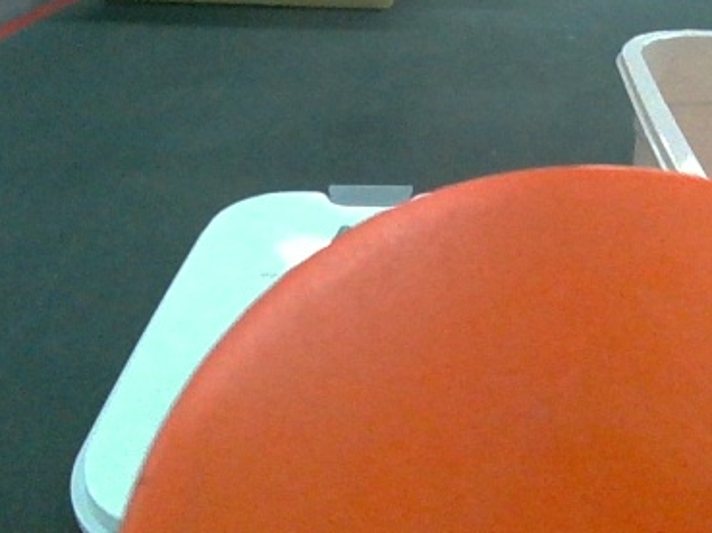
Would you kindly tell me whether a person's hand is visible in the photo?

No, none is visible.

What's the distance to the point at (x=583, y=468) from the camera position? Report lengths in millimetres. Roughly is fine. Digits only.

65

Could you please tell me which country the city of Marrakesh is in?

Marrakesh is in Morocco.

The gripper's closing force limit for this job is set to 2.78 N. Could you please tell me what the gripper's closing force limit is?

The gripper's closing force limit is 2.78 N.

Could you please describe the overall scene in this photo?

A large, smooth, rounded orange object fills much of the lower right, very close to the camera. Behind it is a pale mint-white container or lid with rounded corners, resting on a dark surface. Part of another pale-rimmed container shows at the upper right, and there is a tan edge at the top.

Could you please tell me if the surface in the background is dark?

Yes, the background surface is dark.

